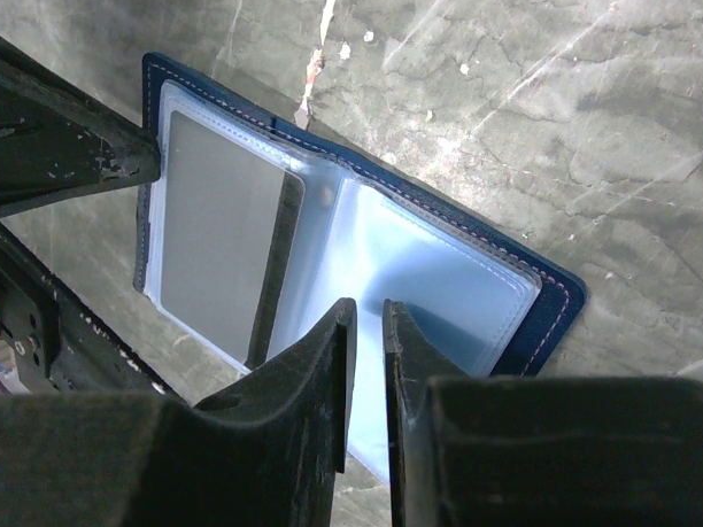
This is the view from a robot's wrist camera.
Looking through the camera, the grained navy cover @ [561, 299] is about 0.124m away.
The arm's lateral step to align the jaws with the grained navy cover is 0.049m right.
